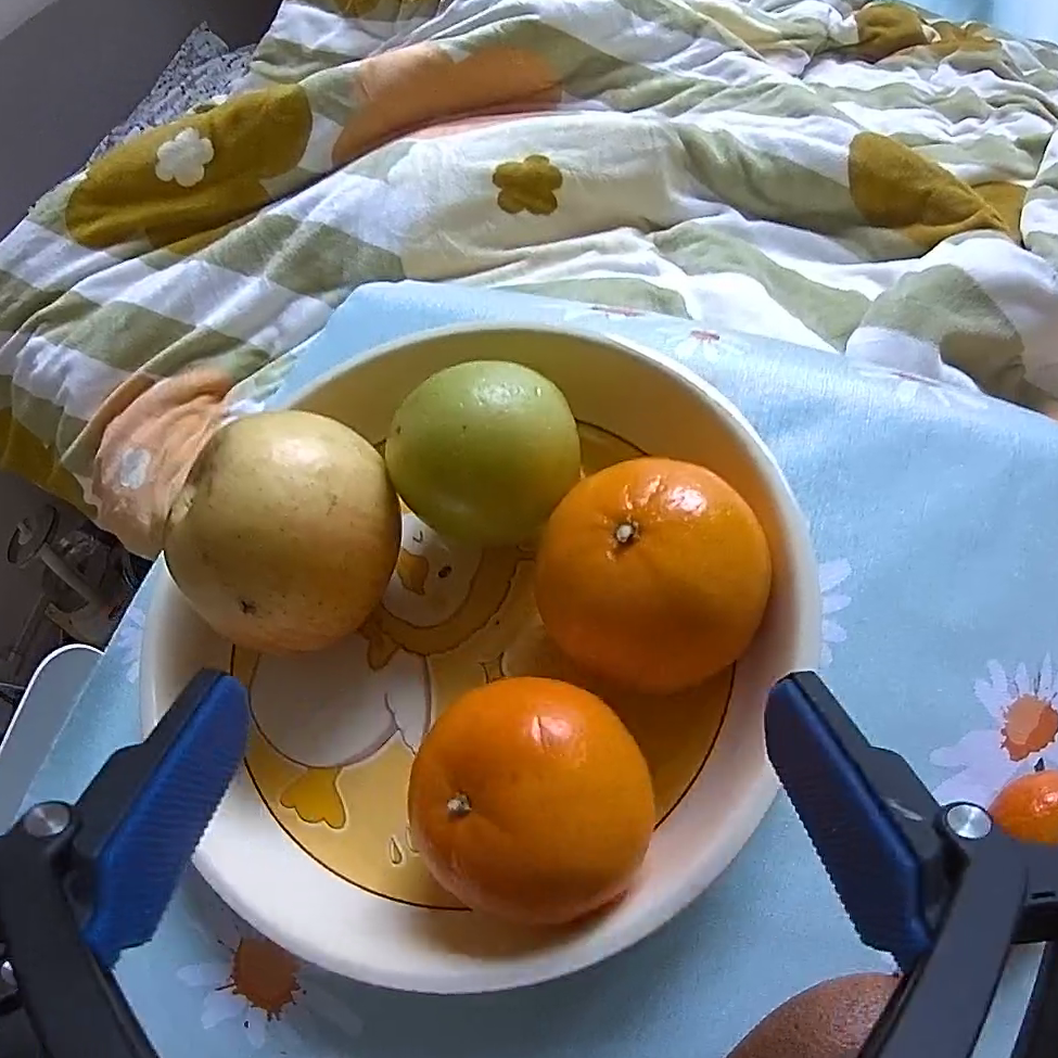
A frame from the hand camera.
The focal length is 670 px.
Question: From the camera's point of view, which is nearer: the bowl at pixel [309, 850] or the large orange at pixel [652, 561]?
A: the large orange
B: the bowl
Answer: A

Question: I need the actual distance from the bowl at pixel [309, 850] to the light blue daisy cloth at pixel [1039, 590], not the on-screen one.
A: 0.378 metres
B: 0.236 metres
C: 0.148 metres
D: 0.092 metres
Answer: B

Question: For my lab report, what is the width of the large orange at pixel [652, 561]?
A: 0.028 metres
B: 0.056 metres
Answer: B

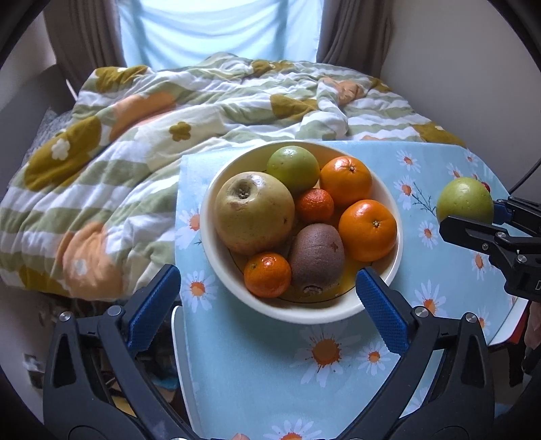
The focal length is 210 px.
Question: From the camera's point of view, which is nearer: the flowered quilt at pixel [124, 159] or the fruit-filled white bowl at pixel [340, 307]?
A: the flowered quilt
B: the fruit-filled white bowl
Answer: B

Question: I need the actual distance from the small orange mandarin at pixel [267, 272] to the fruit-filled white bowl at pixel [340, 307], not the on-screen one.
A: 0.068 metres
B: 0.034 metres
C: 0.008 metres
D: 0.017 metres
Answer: A

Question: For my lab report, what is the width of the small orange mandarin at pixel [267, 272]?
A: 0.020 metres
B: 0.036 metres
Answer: B

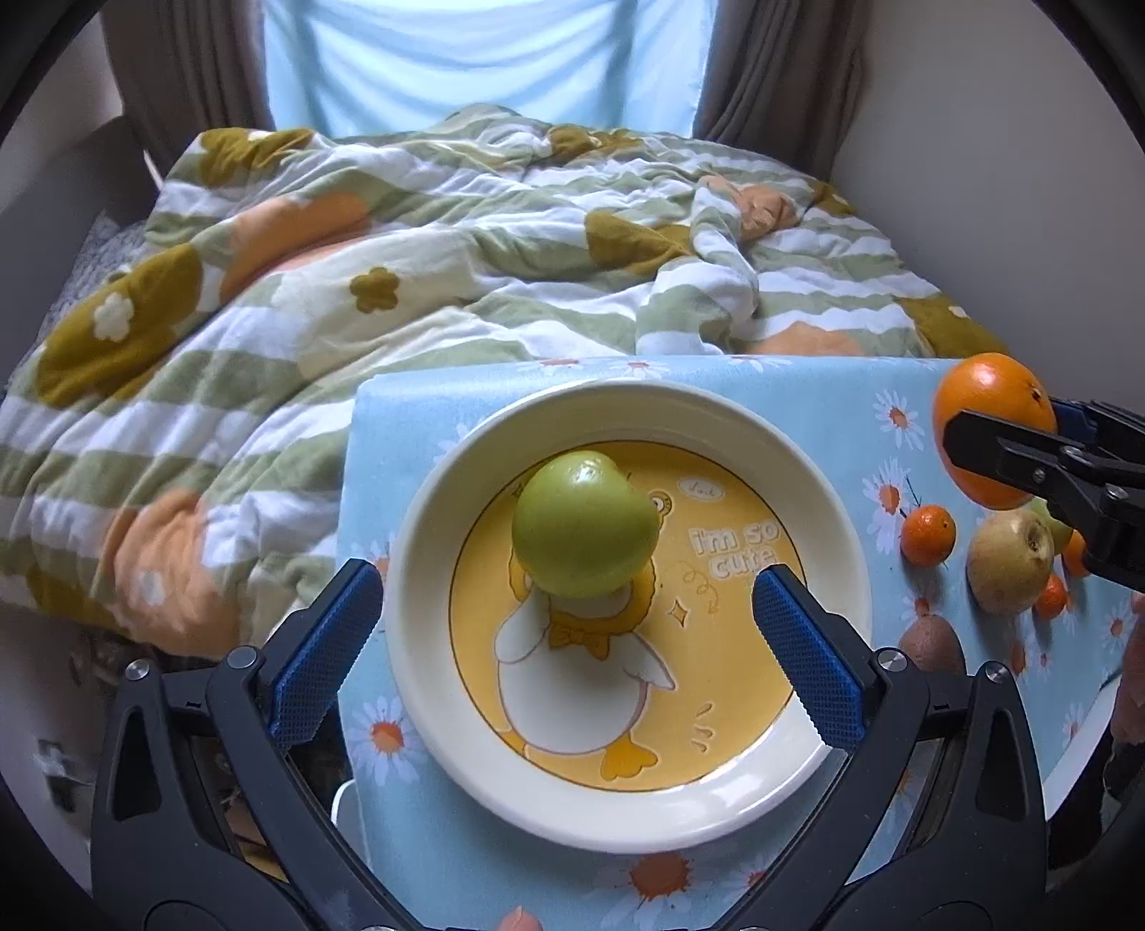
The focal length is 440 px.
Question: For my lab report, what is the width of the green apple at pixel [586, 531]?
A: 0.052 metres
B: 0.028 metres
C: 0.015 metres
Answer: A

